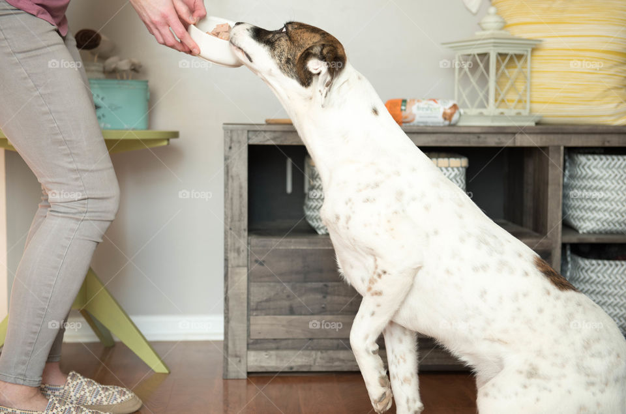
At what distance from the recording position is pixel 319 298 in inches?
93.4

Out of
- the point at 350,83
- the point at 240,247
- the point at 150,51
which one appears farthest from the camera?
the point at 150,51

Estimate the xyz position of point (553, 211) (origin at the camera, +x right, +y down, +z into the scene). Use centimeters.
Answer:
(94, 2, 238)

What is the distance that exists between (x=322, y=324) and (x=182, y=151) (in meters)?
1.05

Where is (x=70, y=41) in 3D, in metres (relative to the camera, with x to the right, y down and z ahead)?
(-0.72, -0.49, 1.81)

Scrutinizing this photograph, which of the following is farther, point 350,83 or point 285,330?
point 285,330

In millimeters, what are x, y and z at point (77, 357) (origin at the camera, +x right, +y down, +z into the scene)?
(-992, 634, 2578)

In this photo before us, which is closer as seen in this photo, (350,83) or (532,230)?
(350,83)

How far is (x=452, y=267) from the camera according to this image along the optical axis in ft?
5.01

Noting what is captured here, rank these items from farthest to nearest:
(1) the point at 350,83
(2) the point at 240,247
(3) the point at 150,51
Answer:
(3) the point at 150,51 > (2) the point at 240,247 > (1) the point at 350,83

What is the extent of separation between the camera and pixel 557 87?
2520 mm

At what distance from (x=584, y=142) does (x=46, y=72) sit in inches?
74.5

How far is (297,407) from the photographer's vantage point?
2.11 meters

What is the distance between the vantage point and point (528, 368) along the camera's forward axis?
145 centimetres

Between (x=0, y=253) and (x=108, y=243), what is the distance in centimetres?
44

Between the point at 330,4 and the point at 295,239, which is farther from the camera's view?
the point at 330,4

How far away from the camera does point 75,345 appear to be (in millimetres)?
2742

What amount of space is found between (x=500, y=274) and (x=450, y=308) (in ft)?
0.48

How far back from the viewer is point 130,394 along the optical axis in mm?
2010

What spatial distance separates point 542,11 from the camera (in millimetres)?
2506

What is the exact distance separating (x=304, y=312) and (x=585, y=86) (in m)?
1.47

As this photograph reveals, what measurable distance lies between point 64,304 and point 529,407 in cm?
122

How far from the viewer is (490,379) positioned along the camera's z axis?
1517mm
